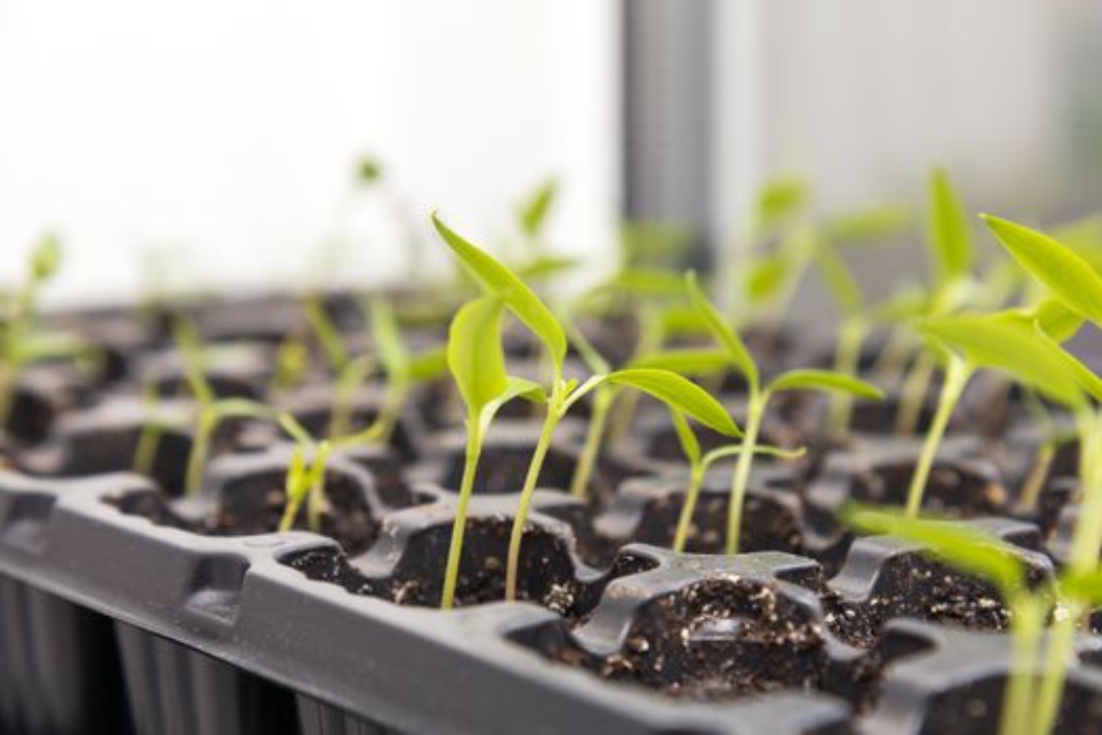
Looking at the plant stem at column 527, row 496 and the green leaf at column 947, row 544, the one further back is the plant stem.
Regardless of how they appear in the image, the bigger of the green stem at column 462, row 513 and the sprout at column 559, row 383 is the sprout.
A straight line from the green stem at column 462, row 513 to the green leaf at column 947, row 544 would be 8.2 centimetres long.
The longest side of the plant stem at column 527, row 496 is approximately 2.9 centimetres.
